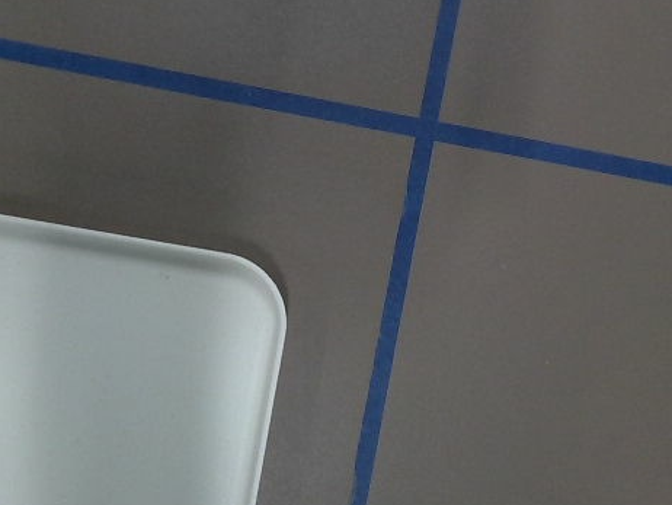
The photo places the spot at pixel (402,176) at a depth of 34.8 centimetres.
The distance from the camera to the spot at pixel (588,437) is 36.4 centimetres.
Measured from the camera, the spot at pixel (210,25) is 33.6 centimetres away.
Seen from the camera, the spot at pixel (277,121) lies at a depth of 34.2 centimetres.
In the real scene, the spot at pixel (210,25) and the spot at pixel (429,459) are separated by 25.2 centimetres, point to point.
